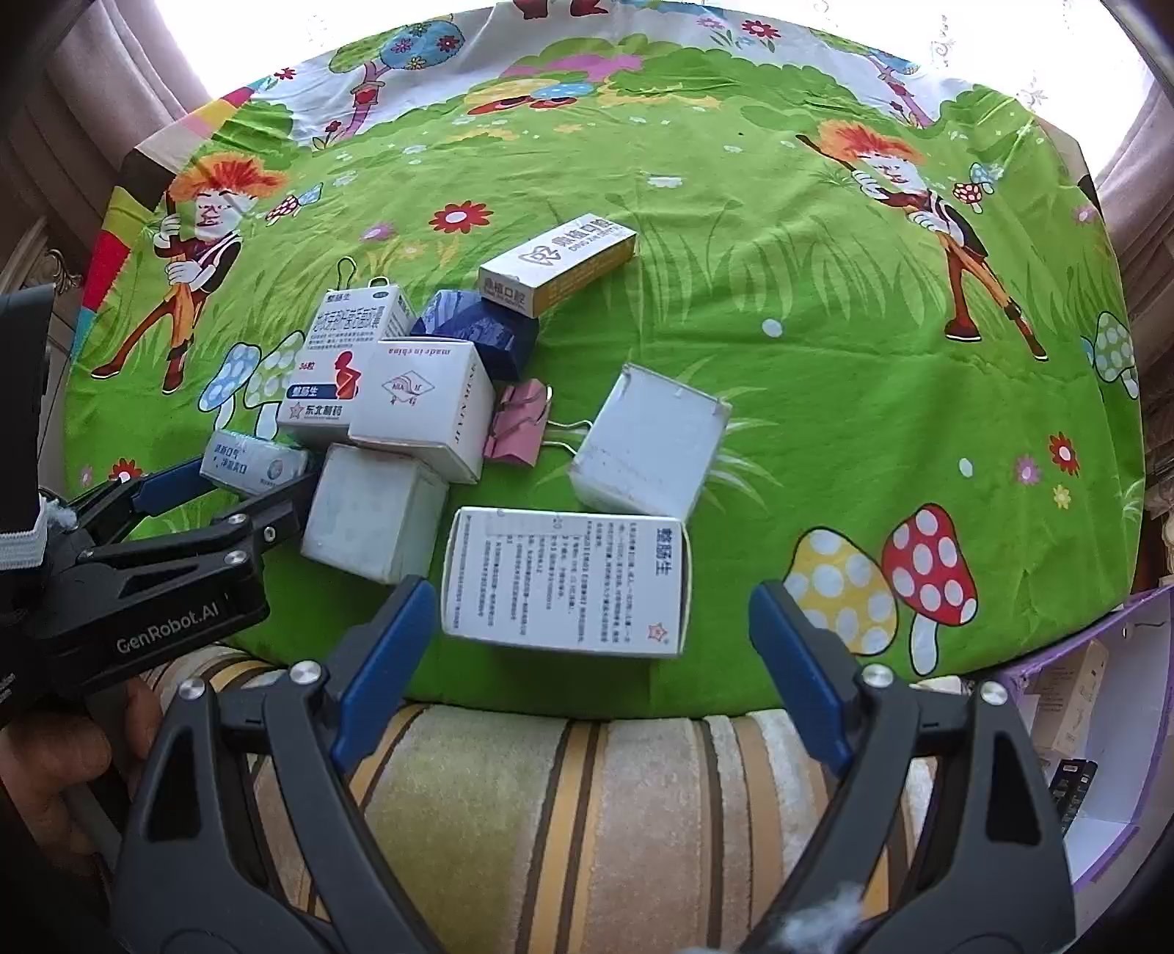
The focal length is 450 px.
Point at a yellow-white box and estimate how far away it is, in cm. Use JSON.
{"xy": [558, 261], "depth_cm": 17.6}
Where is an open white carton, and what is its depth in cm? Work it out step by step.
Location: (646, 448)
Endpoints: (591, 426), (706, 475)
Span in the image = √((706 − 591)² + (475 − 426)²) = 125 px
True span ≈ 4.0 cm
Depth = focal length × true span / span in the image = 450 × 4.0 / 125 = 14.4 cm
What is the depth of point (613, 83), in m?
0.312
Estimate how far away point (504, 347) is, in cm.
17.2
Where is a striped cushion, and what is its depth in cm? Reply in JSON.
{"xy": [588, 808], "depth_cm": 9.8}
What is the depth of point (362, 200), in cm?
26.2
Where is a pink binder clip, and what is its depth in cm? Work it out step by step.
Location: (518, 430)
Endpoints: (508, 464), (529, 379)
Span in the image = √((529 − 508)² + (464 − 379)²) = 88 px
True span ≈ 3.4 cm
Depth = focal length × true span / span in the image = 450 × 3.4 / 88 = 17.4 cm
